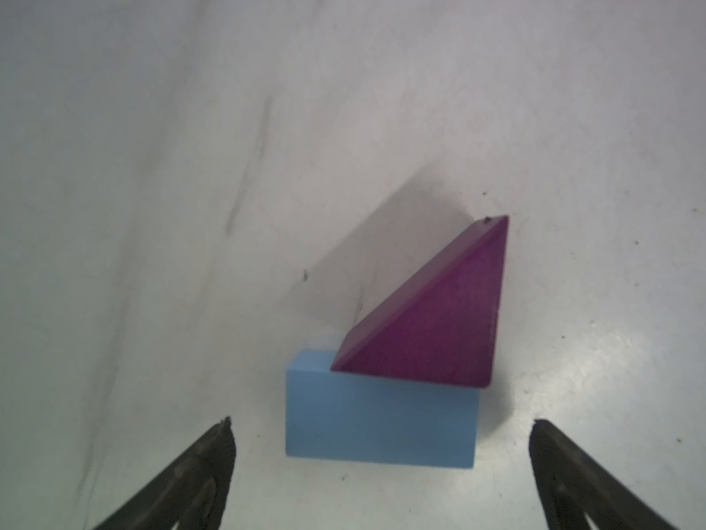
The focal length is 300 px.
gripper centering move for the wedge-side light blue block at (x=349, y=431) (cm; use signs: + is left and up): +0.6, +0.7
